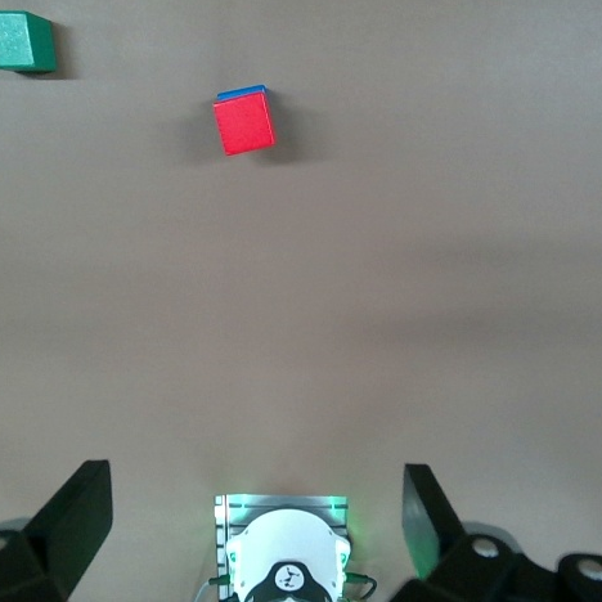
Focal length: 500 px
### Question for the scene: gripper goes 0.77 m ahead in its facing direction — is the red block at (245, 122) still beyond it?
No.

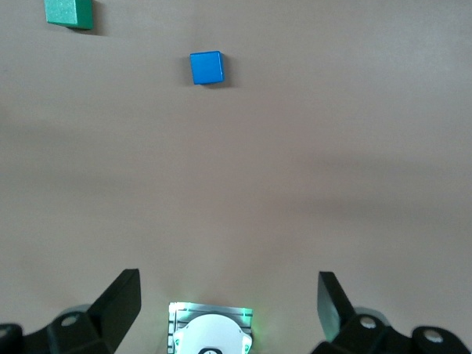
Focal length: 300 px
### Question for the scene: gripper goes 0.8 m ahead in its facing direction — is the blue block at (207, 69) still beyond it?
No.

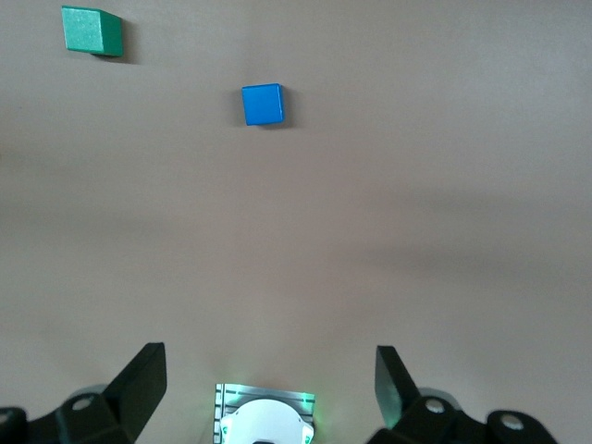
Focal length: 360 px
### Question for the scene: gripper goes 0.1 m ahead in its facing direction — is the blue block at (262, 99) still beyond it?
Yes.

